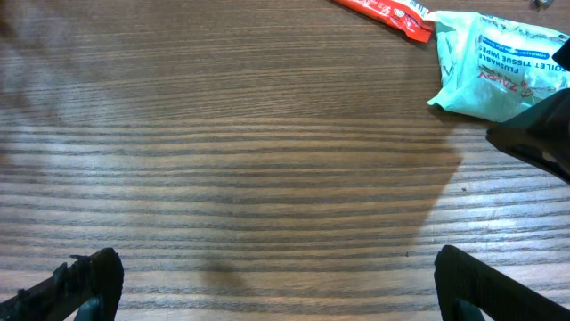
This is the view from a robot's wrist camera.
To bring the tool in line with the red wrapper, nudge it right.
Compared with the jaws, the packet @ (501,72) is off to the right.
The camera sees the packet @ (501,72) at a depth of 0.18m.
In the gripper's frame, the packet @ (501,72) sits relative to its pointing line, up or down, at 0.04m up.
In tool coordinates, the vertical delta from the gripper's pointing axis to the red wrapper is 0.08m up.
